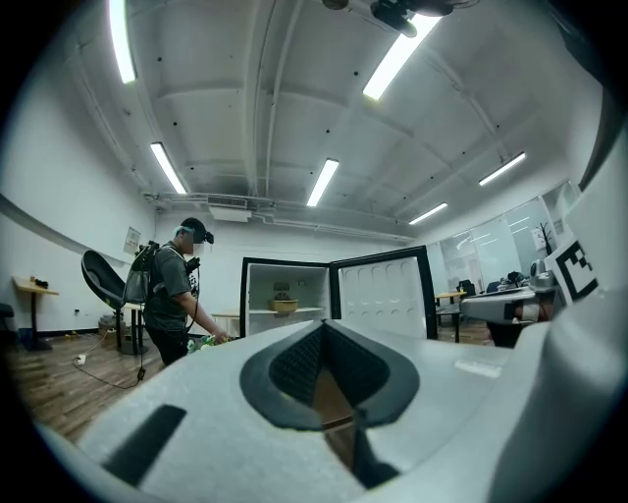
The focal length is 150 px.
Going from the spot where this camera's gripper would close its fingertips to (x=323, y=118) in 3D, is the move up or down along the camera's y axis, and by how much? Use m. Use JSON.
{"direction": "up", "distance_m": 2.181}

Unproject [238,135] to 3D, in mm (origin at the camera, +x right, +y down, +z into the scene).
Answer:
(-1294, -1922, 1944)

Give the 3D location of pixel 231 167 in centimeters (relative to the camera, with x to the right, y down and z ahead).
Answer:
(-173.8, -168.3, 255.2)

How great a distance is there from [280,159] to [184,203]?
270.5 cm

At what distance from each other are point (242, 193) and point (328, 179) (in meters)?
2.28

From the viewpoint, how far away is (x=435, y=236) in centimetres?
430.3

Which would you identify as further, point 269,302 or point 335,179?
point 335,179

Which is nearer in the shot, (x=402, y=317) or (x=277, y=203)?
(x=402, y=317)

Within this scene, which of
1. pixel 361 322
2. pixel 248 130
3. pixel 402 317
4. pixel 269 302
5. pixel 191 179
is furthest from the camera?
pixel 191 179

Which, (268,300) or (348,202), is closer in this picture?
(268,300)

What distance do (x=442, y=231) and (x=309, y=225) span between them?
4.44 m

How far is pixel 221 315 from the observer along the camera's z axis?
1.82 metres

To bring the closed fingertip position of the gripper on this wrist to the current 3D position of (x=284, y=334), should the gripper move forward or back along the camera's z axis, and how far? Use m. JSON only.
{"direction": "back", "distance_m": 0.023}

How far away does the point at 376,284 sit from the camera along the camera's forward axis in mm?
572

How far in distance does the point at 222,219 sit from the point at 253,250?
112.4 centimetres

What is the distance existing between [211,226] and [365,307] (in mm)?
4004

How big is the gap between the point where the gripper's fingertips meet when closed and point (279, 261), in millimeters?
543

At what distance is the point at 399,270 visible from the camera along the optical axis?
21.01 inches

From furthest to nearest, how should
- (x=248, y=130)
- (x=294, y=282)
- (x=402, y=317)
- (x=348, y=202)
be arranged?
(x=348, y=202), (x=248, y=130), (x=294, y=282), (x=402, y=317)

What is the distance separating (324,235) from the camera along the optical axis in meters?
4.07

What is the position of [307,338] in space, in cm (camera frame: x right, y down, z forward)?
(-0.6, 5.8, 8.9)

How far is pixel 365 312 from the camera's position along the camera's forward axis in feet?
1.85

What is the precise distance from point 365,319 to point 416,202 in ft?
16.17

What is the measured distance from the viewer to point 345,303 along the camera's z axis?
0.62 metres

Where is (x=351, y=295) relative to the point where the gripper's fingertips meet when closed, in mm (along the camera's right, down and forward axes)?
(145, 143, 505)

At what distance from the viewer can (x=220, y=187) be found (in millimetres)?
2998

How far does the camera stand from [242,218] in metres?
3.30
